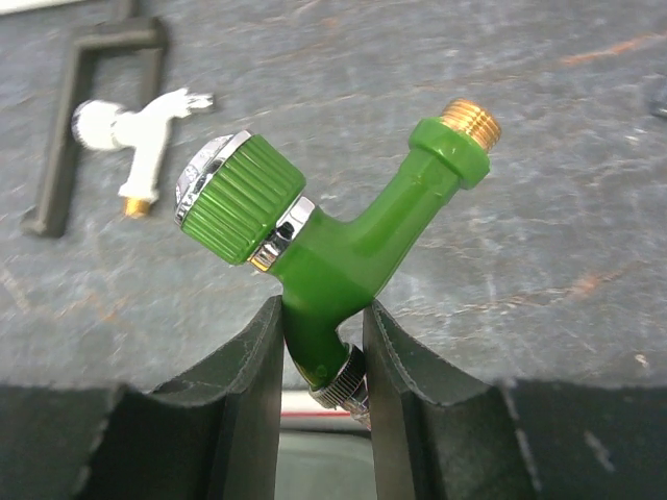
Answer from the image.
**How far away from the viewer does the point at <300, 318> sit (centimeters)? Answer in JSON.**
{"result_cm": 13.2}

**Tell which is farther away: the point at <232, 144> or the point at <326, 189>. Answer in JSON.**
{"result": "point at <326, 189>"}

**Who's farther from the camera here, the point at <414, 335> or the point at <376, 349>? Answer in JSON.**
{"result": "point at <414, 335>"}

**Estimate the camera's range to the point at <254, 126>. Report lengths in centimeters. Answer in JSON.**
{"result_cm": 33.6}

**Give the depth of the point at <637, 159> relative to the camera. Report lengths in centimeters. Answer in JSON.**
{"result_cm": 28.2}

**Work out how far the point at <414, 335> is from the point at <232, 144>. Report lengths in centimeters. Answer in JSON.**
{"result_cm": 21.1}

